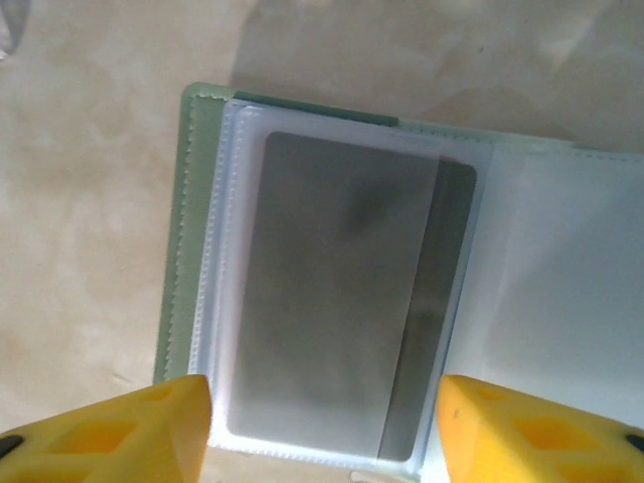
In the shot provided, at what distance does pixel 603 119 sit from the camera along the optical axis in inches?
4.00

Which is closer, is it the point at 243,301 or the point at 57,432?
the point at 57,432

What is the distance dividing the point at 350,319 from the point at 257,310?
0.025 meters

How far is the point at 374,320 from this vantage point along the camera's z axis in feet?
0.350

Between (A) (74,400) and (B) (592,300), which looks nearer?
(B) (592,300)

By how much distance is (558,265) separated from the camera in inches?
4.27

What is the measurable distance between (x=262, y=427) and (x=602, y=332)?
0.100 metres

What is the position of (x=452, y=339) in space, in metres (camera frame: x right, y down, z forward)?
(0.038, 0.027, 0.115)

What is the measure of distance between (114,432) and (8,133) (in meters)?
0.106

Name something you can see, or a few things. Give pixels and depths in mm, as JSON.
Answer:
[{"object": "dark grey credit card", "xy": [332, 292], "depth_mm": 105}]

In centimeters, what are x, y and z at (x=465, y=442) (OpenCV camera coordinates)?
(2.8, 3.9, 7.7)

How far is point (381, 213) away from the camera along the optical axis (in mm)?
101

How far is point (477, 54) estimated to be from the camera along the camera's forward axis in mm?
103

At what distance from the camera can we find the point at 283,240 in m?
0.103

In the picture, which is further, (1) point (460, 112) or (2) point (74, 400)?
(2) point (74, 400)

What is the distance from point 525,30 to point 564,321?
0.079m

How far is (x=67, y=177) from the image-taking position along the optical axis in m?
0.123

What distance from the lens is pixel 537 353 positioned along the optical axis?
11.3 cm
